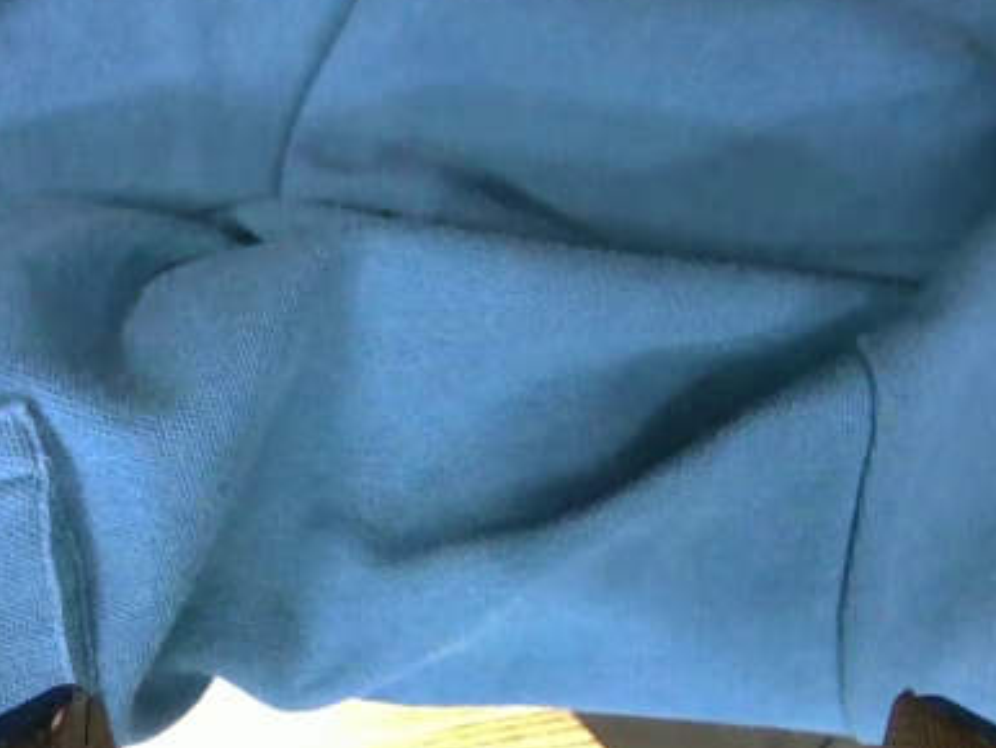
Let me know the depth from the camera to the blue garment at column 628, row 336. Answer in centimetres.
The range from the camera to the blue garment at column 628, row 336 is 20.8 centimeters.

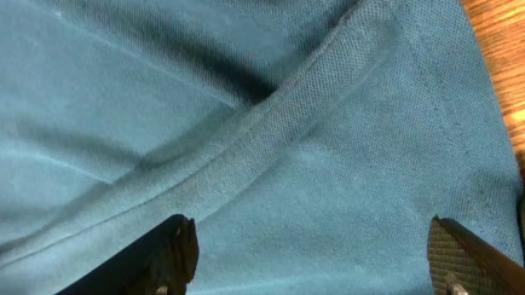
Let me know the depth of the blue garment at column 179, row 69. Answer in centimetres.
The range from the camera to the blue garment at column 179, row 69 is 18.8 centimeters.

